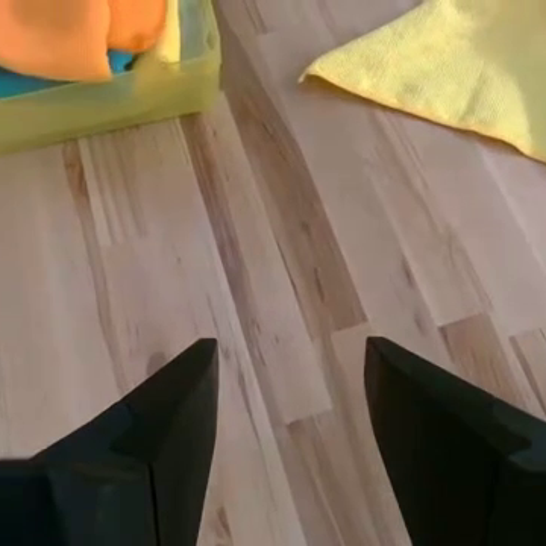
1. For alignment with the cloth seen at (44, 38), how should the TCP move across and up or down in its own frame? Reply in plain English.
The sideways and vertical offset from the gripper's axis to the cloth seen at (44, 38) is 0.155 metres to the left and 0.091 metres up.
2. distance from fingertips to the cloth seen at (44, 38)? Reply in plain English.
The distance separating the cloth seen at (44, 38) from the fingertips is 0.336 metres.
